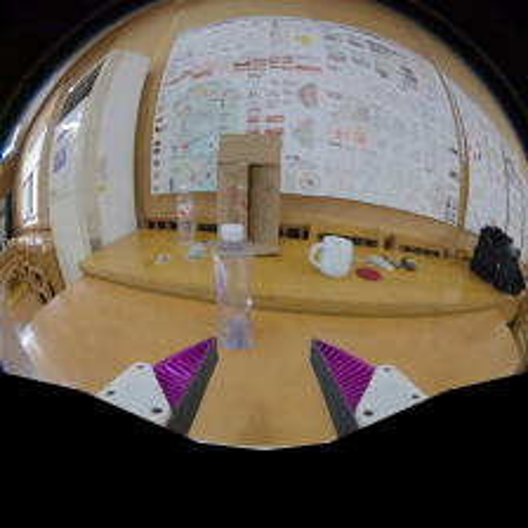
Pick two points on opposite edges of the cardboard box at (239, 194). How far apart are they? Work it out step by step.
Real size ≈ 21.5 cm
Edges: (218, 194), (279, 194)
Size in pixels = 279 − 218 = 61 px
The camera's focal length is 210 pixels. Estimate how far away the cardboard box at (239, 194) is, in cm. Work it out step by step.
Distance from the camera = focal length × real size / size in pixels = 210 × 21.5 / 61 = 74.0 cm
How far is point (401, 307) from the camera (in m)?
0.449
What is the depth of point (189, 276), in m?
0.527
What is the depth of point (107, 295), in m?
0.474
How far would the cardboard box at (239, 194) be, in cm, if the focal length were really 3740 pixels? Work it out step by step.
Distance from the camera = focal length × real size / size in pixels = 3740 × 21.5 / 61 = 1318.2 cm
